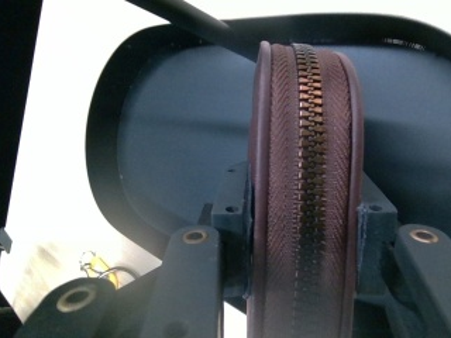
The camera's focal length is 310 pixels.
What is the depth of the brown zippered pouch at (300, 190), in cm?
8.0
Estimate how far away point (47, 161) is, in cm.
37.7
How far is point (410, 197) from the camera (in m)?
0.141
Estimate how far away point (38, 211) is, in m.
0.386
